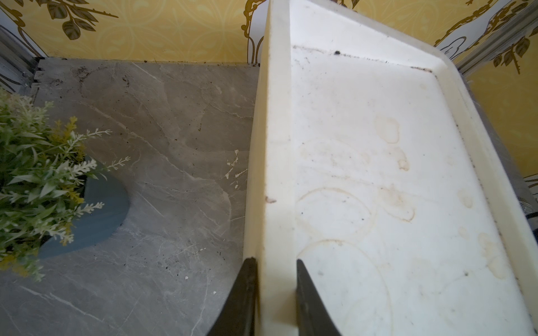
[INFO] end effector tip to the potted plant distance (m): 0.210
